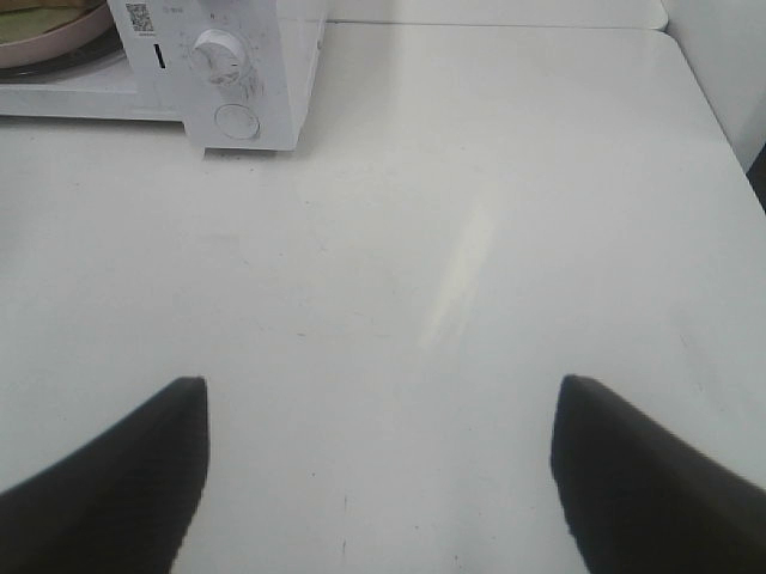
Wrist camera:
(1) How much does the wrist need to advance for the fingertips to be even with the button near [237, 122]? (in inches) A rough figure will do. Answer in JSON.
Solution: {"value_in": 16}
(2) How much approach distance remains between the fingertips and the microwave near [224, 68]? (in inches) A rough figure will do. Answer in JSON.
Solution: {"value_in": 14}
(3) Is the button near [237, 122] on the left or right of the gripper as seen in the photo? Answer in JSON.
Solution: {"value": "left"}
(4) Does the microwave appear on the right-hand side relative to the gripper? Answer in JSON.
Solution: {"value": false}
